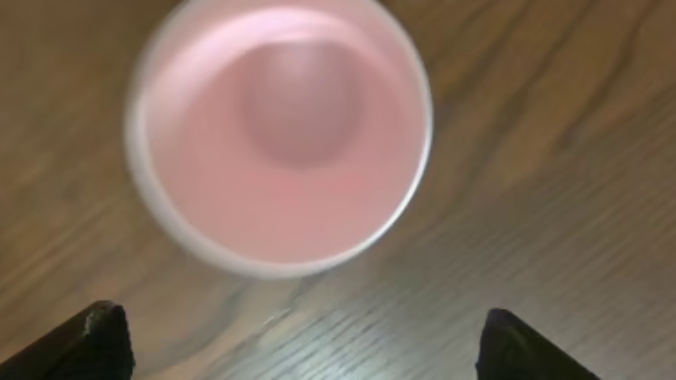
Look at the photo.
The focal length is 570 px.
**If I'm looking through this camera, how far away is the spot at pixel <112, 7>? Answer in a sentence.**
The image puts the spot at pixel <112, 7> at a depth of 8.5 in.

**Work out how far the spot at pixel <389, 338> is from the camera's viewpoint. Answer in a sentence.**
The estimated depth of the spot at pixel <389, 338> from the camera is 9.6 in.

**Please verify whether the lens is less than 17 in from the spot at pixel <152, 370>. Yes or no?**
yes

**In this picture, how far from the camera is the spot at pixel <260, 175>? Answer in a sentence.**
The distance between the camera and the spot at pixel <260, 175> comes out to 9.0 in.

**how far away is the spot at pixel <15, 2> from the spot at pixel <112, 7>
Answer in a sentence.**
Taking depth into account, the spot at pixel <112, 7> and the spot at pixel <15, 2> are 1.6 in apart.

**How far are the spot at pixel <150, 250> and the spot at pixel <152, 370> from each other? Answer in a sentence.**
The 3D distance between the spot at pixel <150, 250> and the spot at pixel <152, 370> comes to 2.1 in.

